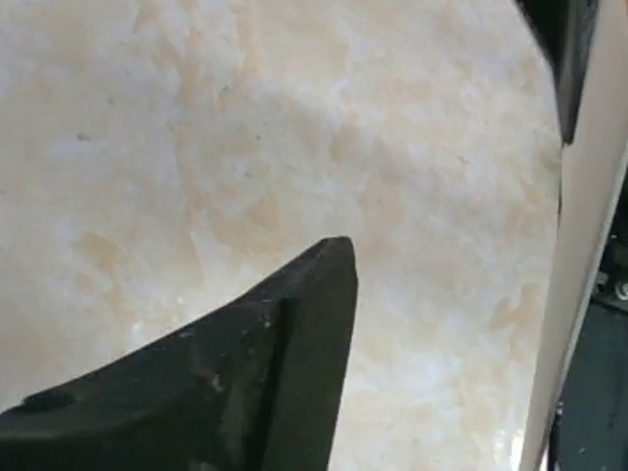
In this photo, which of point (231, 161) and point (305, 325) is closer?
point (305, 325)

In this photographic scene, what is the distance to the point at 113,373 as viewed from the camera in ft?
0.306

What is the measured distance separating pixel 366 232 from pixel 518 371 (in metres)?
0.129

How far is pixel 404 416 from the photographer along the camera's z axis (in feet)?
1.406

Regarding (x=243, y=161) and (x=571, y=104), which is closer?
(x=571, y=104)

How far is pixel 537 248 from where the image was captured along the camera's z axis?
0.516 metres

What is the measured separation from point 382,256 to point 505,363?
0.103m

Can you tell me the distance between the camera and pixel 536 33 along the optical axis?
0.190 metres

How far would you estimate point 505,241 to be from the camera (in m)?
0.506

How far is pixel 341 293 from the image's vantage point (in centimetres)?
13.8

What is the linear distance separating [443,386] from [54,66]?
264 mm

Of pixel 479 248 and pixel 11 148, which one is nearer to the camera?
pixel 11 148

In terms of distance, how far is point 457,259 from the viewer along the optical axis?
1.584 feet

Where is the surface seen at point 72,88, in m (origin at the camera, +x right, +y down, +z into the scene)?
(-0.116, -0.074, 0.412)

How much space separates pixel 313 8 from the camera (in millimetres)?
500

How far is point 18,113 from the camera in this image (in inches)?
15.62

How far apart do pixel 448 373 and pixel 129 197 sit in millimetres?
198

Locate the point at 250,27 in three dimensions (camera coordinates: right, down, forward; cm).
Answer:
(-3.7, -12.5, 47.3)

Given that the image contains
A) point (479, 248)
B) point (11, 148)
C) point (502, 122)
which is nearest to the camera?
point (11, 148)

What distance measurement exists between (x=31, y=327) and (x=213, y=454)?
0.998 feet

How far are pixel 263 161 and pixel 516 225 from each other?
0.597ft

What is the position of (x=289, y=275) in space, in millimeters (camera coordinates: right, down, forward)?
(-3, 6, 127)

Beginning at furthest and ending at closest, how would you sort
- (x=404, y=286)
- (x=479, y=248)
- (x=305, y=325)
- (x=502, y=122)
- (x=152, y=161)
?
(x=502, y=122) > (x=479, y=248) > (x=404, y=286) > (x=152, y=161) > (x=305, y=325)
